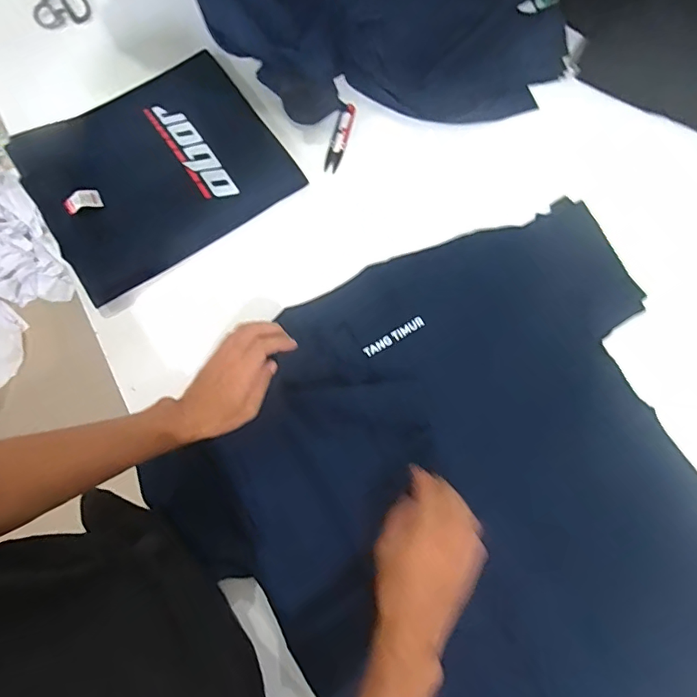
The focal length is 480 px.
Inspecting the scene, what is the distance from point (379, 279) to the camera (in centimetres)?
63.6

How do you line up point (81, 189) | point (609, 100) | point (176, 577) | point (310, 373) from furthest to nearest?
1. point (609, 100)
2. point (81, 189)
3. point (310, 373)
4. point (176, 577)

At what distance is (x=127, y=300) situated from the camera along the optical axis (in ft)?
2.11

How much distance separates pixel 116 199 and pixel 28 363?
1.16 metres

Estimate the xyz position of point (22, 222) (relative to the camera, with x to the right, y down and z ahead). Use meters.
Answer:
(-1.133, -0.438, 1.644)

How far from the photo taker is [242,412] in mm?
541

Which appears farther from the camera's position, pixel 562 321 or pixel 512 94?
pixel 512 94

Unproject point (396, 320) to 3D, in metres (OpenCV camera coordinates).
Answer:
(0.062, -0.037, 0.629)

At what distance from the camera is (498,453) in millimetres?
659

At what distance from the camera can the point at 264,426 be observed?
1.885ft

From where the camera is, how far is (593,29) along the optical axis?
73.6 centimetres

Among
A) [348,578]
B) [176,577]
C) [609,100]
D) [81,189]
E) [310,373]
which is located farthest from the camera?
[609,100]

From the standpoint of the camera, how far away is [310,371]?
0.60m

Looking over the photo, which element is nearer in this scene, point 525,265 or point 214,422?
point 214,422

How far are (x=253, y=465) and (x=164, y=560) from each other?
0.14 metres

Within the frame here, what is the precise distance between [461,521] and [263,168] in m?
0.53

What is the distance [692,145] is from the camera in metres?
0.74

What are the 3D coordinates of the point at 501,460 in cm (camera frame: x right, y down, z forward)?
(20.6, 15.2, 66.0)

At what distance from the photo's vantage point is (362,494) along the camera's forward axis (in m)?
0.55

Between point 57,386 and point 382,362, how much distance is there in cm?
135.1

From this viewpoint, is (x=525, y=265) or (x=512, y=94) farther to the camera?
(x=512, y=94)

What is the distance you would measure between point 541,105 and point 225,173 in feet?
1.61

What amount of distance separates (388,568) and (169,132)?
0.65 metres
